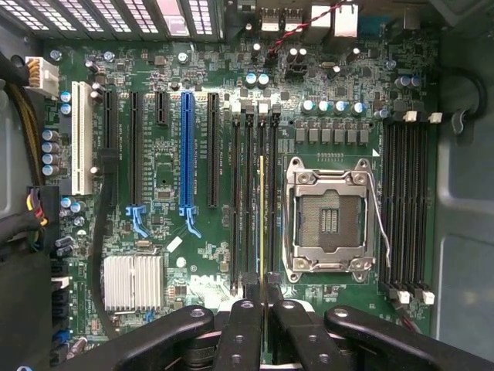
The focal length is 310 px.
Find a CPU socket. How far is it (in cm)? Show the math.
Location: (328, 205)
Endpoints: (328, 169), (328, 272)
Size in pixels = 272 - 169 = 103 px
Physical size ≈ 8.4 cm
Depth = focal length × physical size / size in pixels = 310 × 8.4 / 103 = 25.3 cm
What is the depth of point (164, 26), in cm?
22.1
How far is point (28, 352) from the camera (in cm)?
19.9
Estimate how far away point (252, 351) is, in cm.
7.8
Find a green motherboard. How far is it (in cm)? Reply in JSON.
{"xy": [201, 268], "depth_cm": 25.0}
